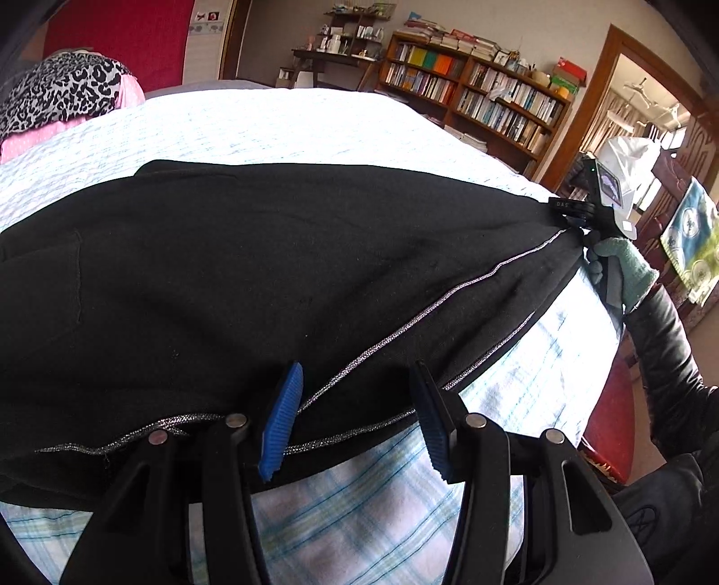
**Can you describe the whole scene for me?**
A black garment with silvery trim lines is spread out on a bed covered with a pale plaid sheet, with gripper jaws in the foreground. On the right, a person in a dark sleeve and a light green glove holds a handheld device at the end of the garment. Behind the bed are a wooden bookshelf full of books, a red curtain-like panel and an open doorway.

**How far from the camera would you say the bed near (315,122) is?**
around 17 inches

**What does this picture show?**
It shows a black garment with silvery stripes laid out on a plaid-covered bed, with a gripper in front and a gloved hand holding a device on the right.

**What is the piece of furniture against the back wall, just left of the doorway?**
A wooden bookshelf

